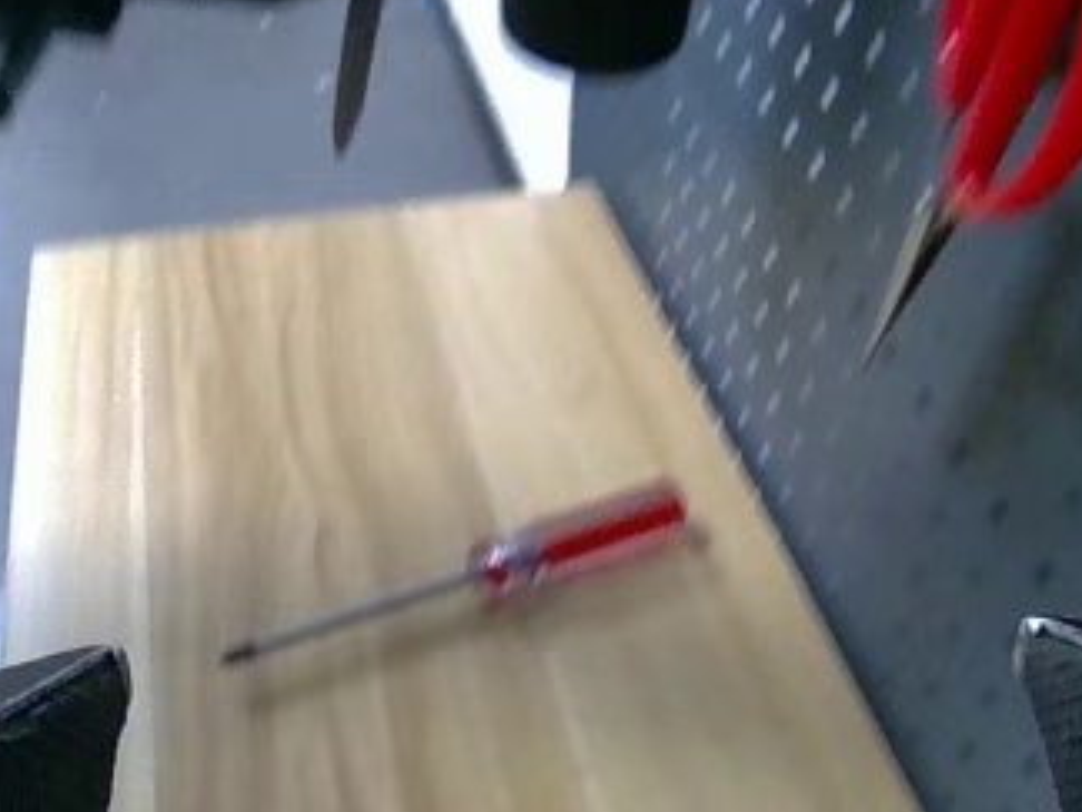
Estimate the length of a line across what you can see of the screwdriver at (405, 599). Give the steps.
Actual size ≈ 18.2 cm
Opposite edges: (221, 661), (687, 505)
Size in pixels = √((687 - 221)² + (661 - 505)²) = 491 px
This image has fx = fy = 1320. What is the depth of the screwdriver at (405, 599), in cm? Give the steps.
Depth = focal length × actual size / size in pixels = 1320 × 18.2 / 491 = 48.9 cm
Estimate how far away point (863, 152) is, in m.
0.395
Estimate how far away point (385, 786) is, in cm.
41.7
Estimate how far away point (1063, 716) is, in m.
0.100
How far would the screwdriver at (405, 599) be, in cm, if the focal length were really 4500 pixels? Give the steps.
Depth = focal length × actual size / size in pixels = 4500 × 18.2 / 491 = 166.8 cm
